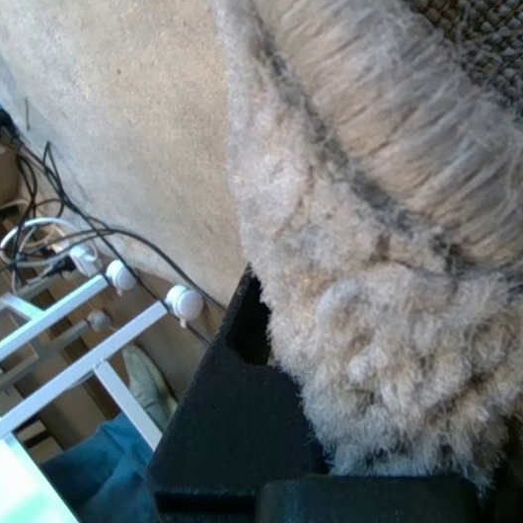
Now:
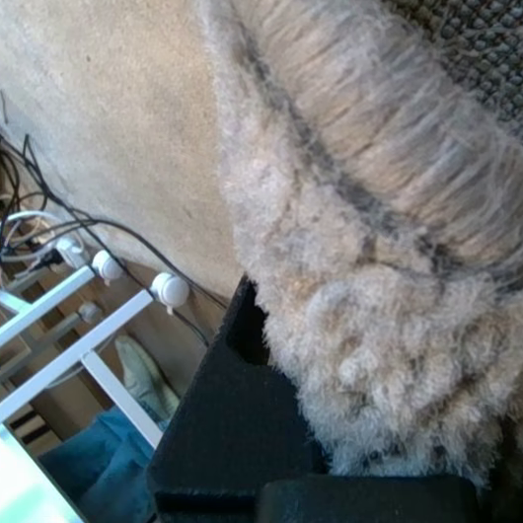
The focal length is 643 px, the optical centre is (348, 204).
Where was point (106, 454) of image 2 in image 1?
[108, 464]
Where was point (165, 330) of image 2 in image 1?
[174, 341]
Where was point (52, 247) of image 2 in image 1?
[66, 254]
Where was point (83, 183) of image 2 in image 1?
[102, 192]
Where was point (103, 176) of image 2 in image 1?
[123, 187]
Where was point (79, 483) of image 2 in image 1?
[80, 492]
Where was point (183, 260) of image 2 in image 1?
[199, 273]
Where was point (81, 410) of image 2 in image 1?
[84, 419]
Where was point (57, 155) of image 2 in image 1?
[78, 164]
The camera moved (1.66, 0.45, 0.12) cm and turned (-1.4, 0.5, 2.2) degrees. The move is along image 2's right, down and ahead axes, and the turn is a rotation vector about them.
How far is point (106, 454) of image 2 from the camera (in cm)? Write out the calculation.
Same point in image 1: (108, 464)
Lens distortion: small
With the camera's turn undone = (108, 464) rotated by (1.4, -0.5, -2.2) degrees = (114, 456)
Parallax in x = 114 - 106 = 8 px, too small to triangulate
Depth by eye: about 120.1 cm
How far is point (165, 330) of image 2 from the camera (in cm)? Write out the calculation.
Same point in image 1: (174, 341)
Lens distortion: small
With the camera's turn undone = (174, 341) rotated by (1.4, -0.5, -2.2) degrees = (174, 332)
Parallax in x = 174 - 165 = 9 px, too small to triangulate
Depth by eye: about 113.3 cm
